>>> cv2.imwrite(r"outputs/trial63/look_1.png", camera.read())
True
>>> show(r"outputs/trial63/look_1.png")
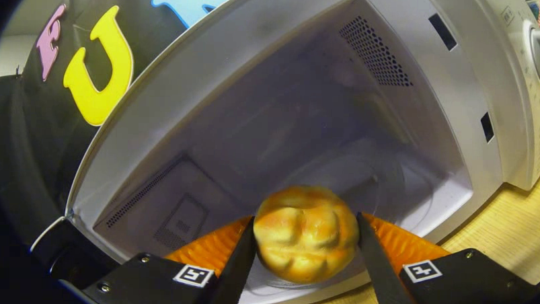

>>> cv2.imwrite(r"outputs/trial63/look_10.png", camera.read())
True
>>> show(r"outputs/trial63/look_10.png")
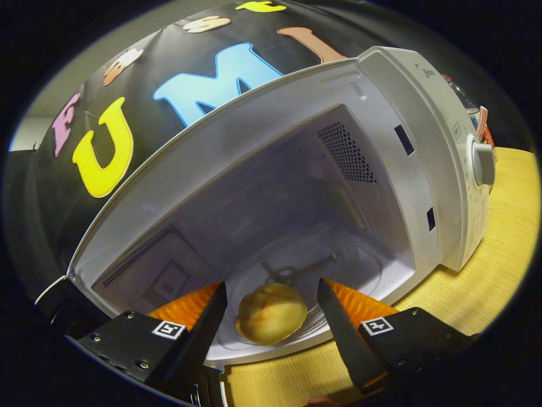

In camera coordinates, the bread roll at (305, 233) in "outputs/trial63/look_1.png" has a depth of 11.2 centimetres.
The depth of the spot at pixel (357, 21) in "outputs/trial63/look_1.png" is 10.5 centimetres.
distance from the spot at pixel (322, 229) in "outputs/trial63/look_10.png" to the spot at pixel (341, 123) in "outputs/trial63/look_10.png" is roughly 21.2 centimetres
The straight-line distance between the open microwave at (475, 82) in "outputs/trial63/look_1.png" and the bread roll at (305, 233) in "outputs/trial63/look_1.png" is 15.1 centimetres.
